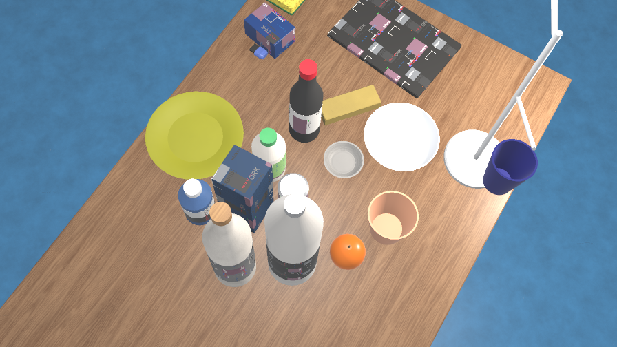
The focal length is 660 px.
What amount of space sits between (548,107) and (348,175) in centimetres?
43.9

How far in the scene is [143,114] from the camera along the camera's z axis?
221.6cm

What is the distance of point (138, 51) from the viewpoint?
230.7cm

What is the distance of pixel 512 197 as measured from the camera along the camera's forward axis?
2148mm

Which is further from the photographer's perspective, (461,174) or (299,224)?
(461,174)

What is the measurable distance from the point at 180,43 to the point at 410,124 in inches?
49.59

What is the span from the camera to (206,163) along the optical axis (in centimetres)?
126.2

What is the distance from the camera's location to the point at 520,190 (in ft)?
7.082

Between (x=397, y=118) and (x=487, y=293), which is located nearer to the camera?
(x=397, y=118)

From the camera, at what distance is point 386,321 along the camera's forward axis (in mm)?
1169

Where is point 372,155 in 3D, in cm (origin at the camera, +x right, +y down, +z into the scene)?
(12.1, -3.3, 125.2)

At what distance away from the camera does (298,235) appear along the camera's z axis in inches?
37.50

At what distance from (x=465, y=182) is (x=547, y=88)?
289mm

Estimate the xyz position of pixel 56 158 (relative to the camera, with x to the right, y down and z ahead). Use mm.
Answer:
(-816, -50, 2146)

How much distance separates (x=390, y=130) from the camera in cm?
130.6

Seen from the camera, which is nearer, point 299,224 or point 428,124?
point 299,224

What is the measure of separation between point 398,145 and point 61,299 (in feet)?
2.230
